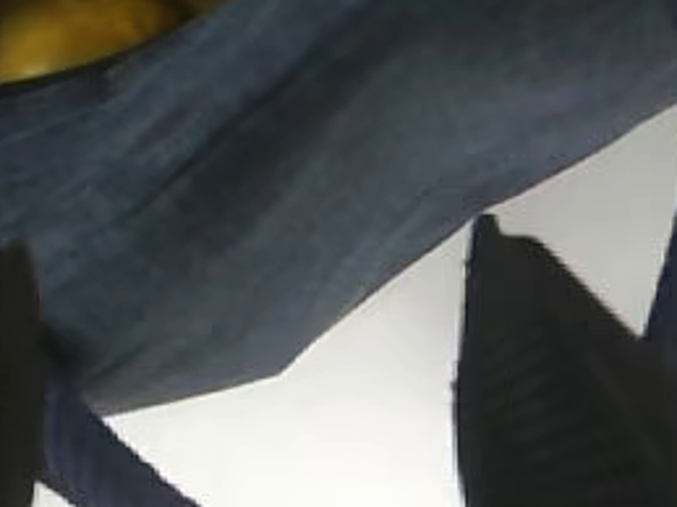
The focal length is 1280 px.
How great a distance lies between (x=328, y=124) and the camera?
173 mm

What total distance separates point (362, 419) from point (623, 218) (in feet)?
0.279

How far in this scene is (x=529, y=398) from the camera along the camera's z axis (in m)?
0.101

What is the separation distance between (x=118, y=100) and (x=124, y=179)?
0.035ft

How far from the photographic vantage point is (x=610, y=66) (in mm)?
204

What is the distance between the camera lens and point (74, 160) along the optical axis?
0.552ft

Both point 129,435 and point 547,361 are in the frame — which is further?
point 129,435

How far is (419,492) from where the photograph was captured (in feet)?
1.114

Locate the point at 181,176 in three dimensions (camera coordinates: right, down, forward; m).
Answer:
(-0.020, -0.010, 0.163)

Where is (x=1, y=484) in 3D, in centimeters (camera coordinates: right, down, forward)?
(-2.7, 1.9, 10.7)

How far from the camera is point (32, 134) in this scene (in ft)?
0.569

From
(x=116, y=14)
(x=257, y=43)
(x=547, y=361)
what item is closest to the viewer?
(x=547, y=361)

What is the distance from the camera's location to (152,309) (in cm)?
17.5

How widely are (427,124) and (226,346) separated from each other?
47mm

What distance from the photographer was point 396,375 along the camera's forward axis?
0.344 metres

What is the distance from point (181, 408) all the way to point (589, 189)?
0.123 m

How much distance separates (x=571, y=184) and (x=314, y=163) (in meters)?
0.172

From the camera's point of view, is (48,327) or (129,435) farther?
(129,435)

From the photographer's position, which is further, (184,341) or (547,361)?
(184,341)

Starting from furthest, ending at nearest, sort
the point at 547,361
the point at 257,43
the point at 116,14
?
1. the point at 116,14
2. the point at 257,43
3. the point at 547,361

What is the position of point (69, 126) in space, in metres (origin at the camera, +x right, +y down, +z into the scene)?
(-0.036, -0.017, 0.170)

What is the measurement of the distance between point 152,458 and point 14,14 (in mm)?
129

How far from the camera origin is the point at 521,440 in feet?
0.341
